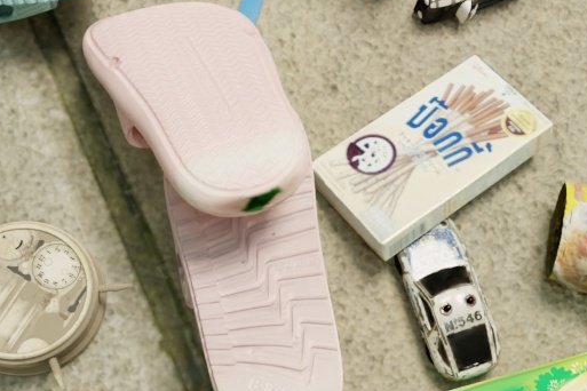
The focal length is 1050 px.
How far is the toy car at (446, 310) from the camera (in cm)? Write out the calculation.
Opposite edges: (423, 234), (473, 378)
True size parallel to the image plane ~ 10.1 cm
Apparent size = sqrt((473 - 423)**2 + (378 - 234)**2) = 152 px
Distance = focal length * true size / apparent size = 1050 * 10.1 / 152 = 69.8 cm
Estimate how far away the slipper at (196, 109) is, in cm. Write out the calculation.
Opposite edges: (150, 6), (257, 213)
True size parallel to the image plane ~ 14.4 cm
Apparent size = sqrt((257 - 150)**2 + (213 - 6)**2) = 233 px
Distance = focal length * true size / apparent size = 1050 * 14.4 / 233 = 64.9 cm
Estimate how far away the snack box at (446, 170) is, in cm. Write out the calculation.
Opposite edges: (342, 216), (519, 92)
True size parallel to the image plane ~ 14.7 cm
Apparent size = sqrt((519 - 342)**2 + (216 - 92)**2) = 216 px
Distance = focal length * true size / apparent size = 1050 * 14.7 / 216 = 71.5 cm
